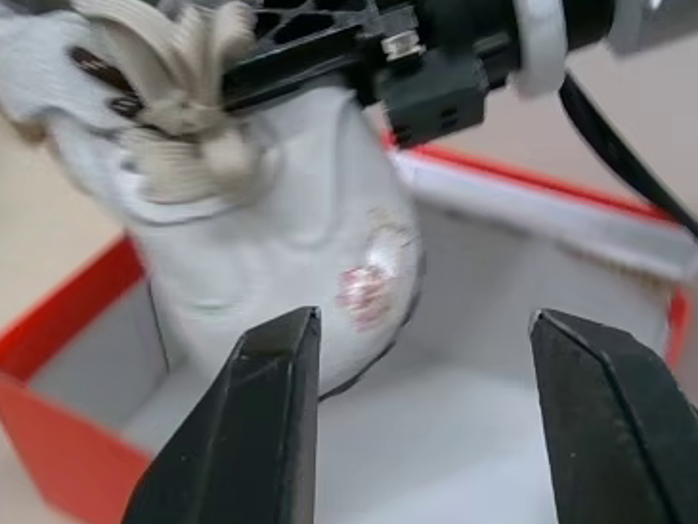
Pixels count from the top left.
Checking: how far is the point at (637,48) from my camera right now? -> It's about 19.2 cm away.
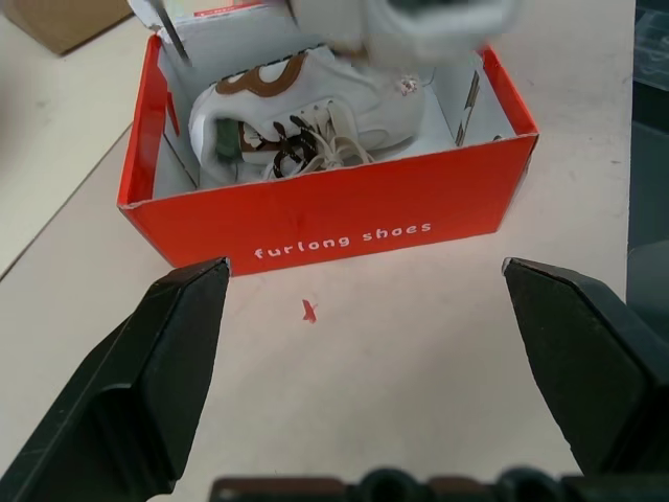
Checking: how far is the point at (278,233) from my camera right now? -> It's about 22.6 cm away.
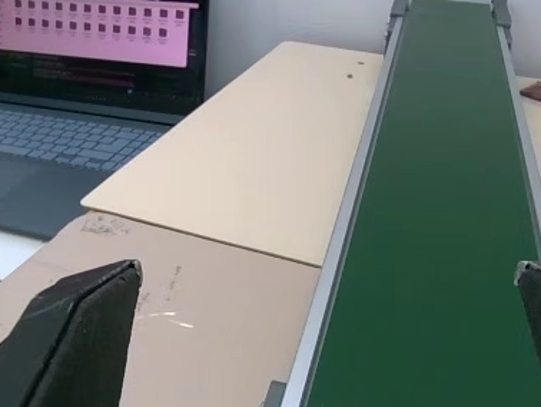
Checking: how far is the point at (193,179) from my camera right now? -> It's about 40.8 cm away.
